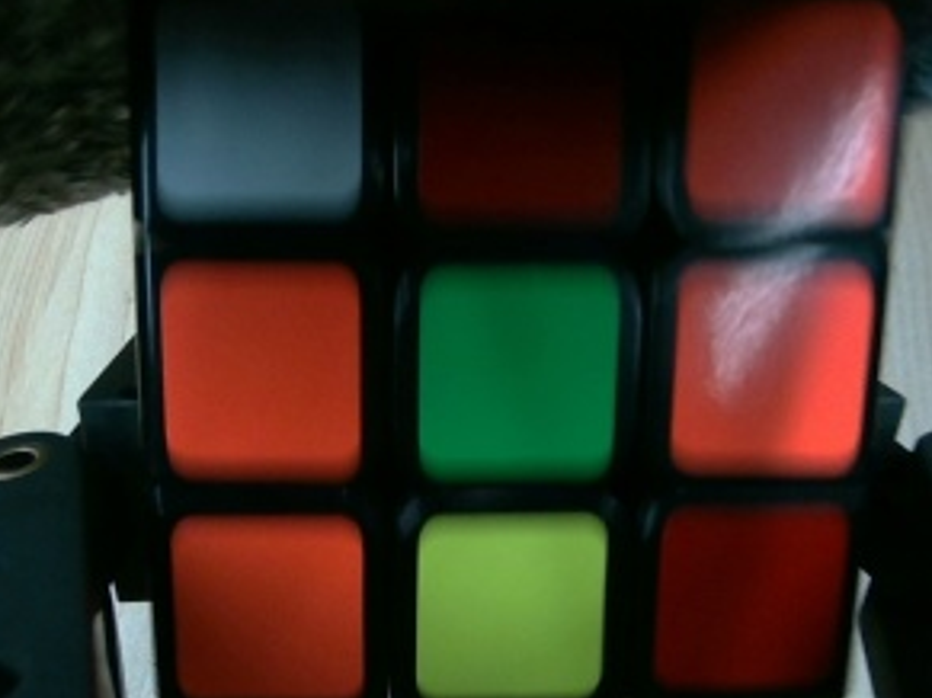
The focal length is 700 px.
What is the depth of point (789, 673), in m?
0.067
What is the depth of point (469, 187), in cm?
6.1
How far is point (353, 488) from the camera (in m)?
0.066
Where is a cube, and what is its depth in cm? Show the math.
Position in the image: (514, 350)
Endpoints: (520, 267), (520, 481)
Apparent span = 481 - 267 = 214 px
Actual span ~ 2.0 cm
Depth = focal length * actual span / apparent span = 700 * 2.0 / 214 = 6.5 cm
